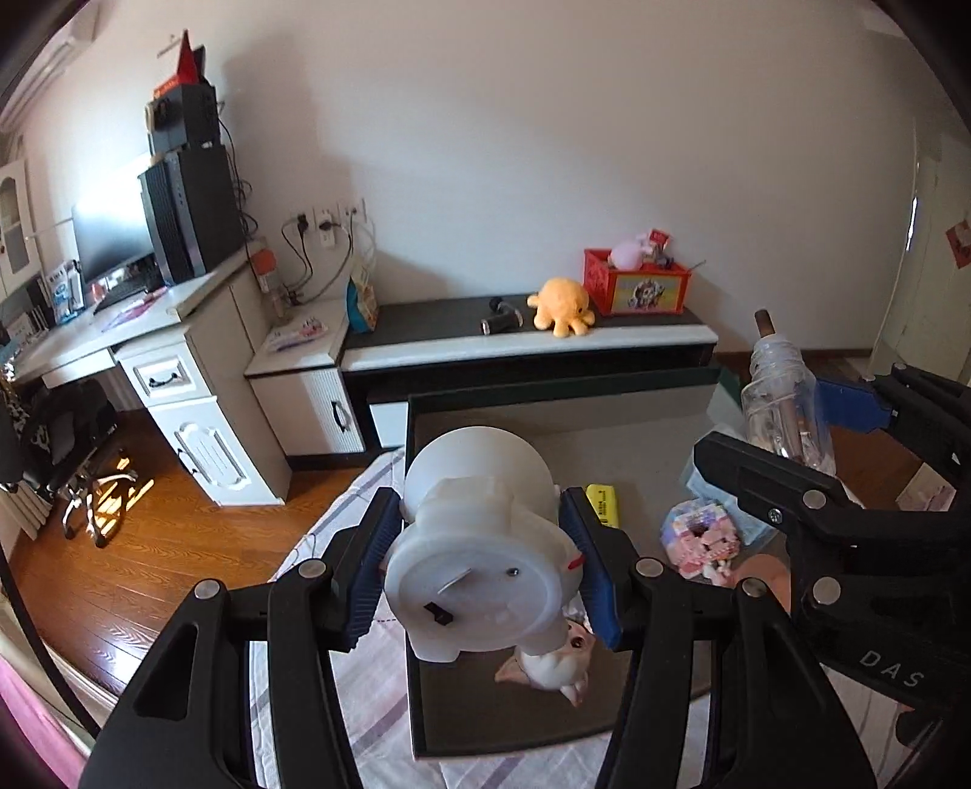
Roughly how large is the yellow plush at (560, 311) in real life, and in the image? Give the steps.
Physical span ≈ 17.3 cm
Edges: (552, 278), (567, 335)
Span in the image = √((567 − 552)² + (335 − 278)²) = 59 px
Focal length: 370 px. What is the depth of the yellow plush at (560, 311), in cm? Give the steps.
Depth = focal length × physical span / span in the image = 370 × 17.3 / 59 = 108.5 cm
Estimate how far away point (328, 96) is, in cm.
79.1
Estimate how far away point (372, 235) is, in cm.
110.9
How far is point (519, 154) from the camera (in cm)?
99.3
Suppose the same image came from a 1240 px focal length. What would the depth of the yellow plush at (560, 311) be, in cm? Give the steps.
Depth = focal length × physical span / span in the image = 1240 × 17.3 / 59 = 363.6 cm
